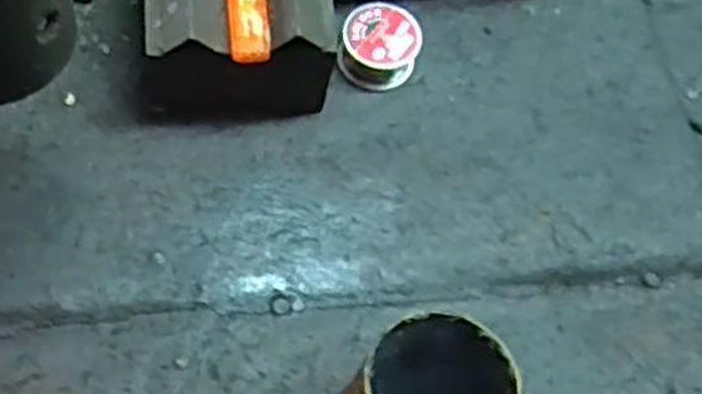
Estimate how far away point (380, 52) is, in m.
0.62
